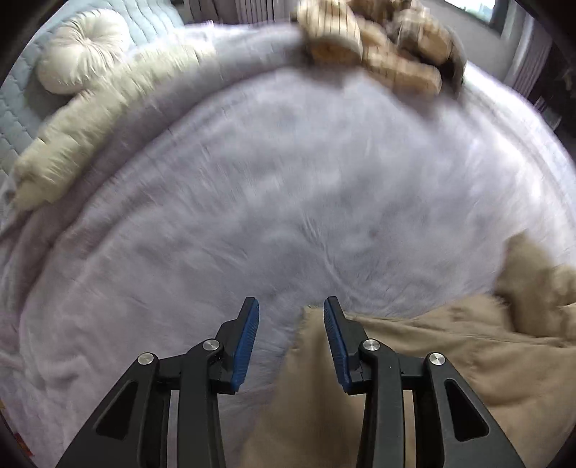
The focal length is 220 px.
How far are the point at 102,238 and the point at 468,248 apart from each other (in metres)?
0.423

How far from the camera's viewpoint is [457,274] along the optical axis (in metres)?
0.169

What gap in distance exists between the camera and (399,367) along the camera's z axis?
64 mm

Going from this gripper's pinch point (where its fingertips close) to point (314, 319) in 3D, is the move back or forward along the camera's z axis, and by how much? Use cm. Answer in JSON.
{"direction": "forward", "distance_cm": 3.8}

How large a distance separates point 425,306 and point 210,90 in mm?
408

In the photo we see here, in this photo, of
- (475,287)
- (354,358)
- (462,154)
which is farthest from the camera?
(462,154)

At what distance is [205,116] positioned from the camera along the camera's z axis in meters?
0.280

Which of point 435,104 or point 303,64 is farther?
point 303,64

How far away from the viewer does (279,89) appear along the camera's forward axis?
1.020 ft

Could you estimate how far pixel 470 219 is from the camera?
7.53 inches

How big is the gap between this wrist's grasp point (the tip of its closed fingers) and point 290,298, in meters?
0.048

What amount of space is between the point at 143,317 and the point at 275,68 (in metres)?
0.457

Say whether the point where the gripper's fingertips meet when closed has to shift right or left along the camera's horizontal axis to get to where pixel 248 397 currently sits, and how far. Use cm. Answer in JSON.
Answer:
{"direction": "left", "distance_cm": 3.2}

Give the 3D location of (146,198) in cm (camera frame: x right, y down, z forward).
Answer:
(-17.5, -5.9, 23.0)

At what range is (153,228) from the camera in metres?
0.213

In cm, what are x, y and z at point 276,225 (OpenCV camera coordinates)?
(-1.2, -2.0, 20.4)

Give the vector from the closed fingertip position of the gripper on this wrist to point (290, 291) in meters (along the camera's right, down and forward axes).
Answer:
(0.001, 0.001, 0.049)

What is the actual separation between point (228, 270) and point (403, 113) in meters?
0.339

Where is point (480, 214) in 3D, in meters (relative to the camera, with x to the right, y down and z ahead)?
(0.226, -0.039, 0.194)

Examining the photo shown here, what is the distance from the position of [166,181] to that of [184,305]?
156mm

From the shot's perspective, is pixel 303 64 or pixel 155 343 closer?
pixel 155 343

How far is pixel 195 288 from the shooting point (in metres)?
0.184

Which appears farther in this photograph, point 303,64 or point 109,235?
point 303,64

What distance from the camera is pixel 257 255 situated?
0.194 metres

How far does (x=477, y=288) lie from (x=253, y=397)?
228 millimetres

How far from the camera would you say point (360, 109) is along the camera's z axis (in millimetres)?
281

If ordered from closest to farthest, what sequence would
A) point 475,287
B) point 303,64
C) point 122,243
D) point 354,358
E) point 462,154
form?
point 354,358
point 475,287
point 122,243
point 462,154
point 303,64
